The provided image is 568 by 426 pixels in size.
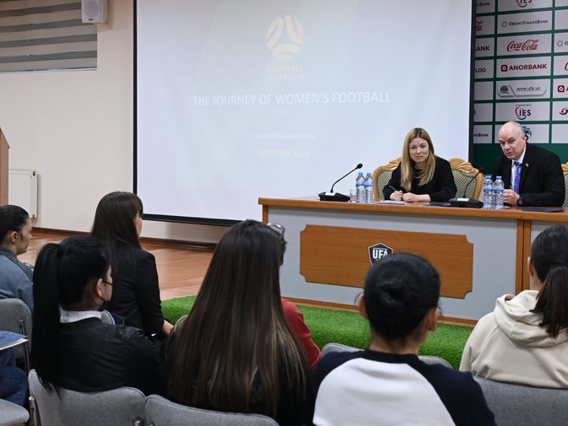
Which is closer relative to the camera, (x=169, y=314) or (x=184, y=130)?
(x=169, y=314)

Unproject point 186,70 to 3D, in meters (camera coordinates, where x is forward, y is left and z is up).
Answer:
(8.69, 1.04, 1.52)

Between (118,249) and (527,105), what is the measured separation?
462 cm

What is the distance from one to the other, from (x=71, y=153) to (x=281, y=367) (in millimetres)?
8665

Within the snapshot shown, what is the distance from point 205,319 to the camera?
2.08 metres

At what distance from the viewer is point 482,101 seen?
23.1 feet

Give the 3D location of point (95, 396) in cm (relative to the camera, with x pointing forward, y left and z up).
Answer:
(218, 50, -49)

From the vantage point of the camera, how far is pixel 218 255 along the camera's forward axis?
2113mm

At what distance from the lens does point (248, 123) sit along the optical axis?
8.28 m

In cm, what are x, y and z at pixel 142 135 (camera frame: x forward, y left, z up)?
(914, 159, 87)

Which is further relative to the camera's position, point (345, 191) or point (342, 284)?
point (345, 191)

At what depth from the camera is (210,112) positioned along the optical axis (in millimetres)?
8550

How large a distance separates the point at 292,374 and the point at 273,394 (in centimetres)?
7

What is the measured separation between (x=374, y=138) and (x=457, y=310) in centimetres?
341

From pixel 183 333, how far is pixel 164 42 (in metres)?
7.08

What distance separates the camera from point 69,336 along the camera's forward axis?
89.5 inches

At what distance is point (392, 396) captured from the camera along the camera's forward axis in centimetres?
168

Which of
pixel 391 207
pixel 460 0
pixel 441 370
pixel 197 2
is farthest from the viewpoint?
pixel 197 2

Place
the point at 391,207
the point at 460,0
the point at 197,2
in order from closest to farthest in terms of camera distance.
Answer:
the point at 391,207
the point at 460,0
the point at 197,2

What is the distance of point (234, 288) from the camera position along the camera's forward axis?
2.07 meters

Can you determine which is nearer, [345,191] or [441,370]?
[441,370]

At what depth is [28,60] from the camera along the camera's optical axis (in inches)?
412

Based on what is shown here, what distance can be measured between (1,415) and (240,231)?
1.30 m
